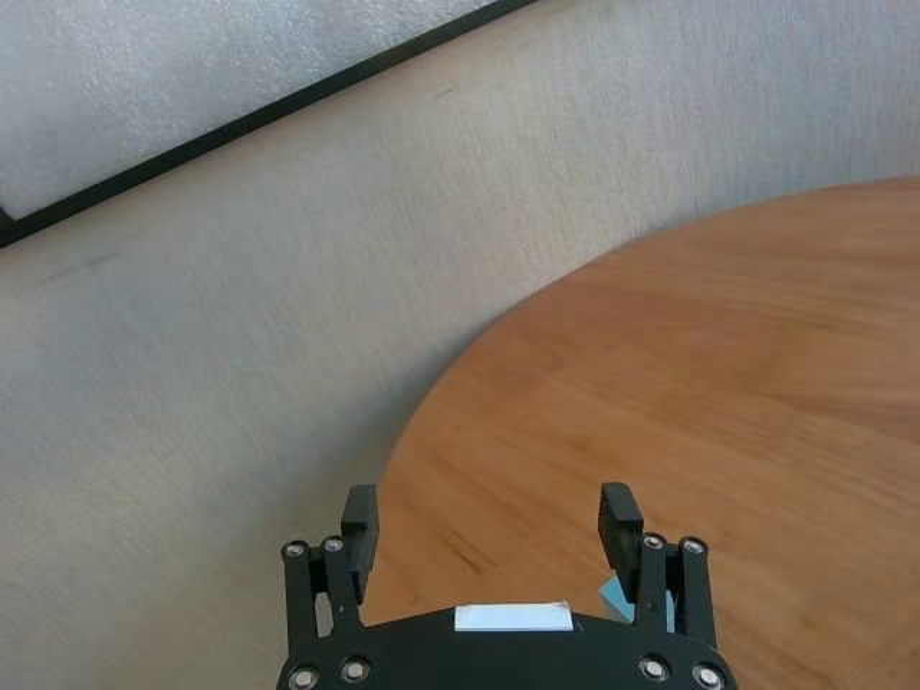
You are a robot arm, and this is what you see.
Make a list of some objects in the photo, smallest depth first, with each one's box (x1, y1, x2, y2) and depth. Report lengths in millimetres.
light blue object: [599, 576, 674, 632]; 242 mm
black framed window: [0, 0, 533, 246]; 366 mm

